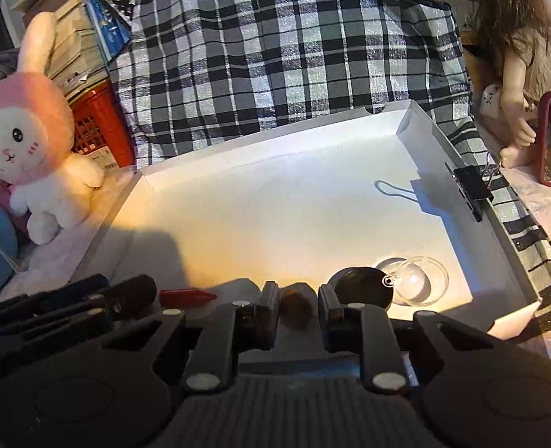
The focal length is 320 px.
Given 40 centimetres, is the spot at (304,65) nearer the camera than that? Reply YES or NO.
YES
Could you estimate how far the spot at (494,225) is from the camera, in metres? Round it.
It's 0.15 metres away.
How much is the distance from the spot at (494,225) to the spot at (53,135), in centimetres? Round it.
Best guess: 45 centimetres.
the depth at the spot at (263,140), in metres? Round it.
Roughly 0.30 metres from the viewpoint.
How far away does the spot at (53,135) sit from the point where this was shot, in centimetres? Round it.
I'd estimate 32 centimetres.
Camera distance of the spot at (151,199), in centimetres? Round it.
34 centimetres or so.
